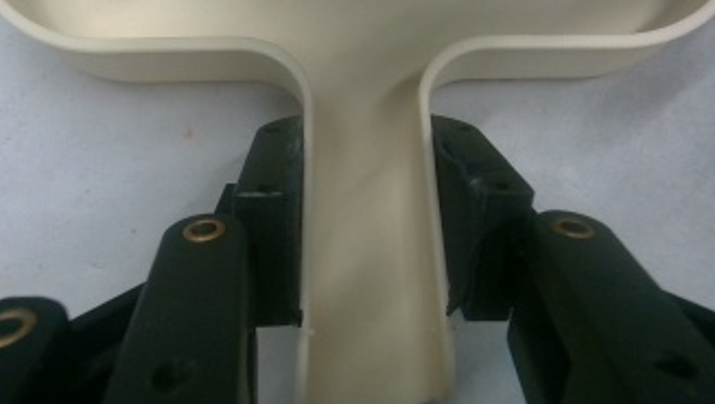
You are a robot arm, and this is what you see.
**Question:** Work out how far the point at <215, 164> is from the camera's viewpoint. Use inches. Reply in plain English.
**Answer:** 4.5 in, roughly.

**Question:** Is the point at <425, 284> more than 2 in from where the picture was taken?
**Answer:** Yes.

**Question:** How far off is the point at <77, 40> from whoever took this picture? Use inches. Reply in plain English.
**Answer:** Roughly 3.5 in from the viewpoint.

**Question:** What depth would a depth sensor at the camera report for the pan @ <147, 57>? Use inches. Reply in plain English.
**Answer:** Maybe 3.6 in.

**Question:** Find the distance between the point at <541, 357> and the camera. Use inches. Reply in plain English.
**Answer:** 2.6 in or so.

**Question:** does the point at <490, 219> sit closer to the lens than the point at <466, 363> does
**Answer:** Yes.

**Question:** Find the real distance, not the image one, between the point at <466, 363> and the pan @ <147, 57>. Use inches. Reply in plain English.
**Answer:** Estimated: 3.5 in.

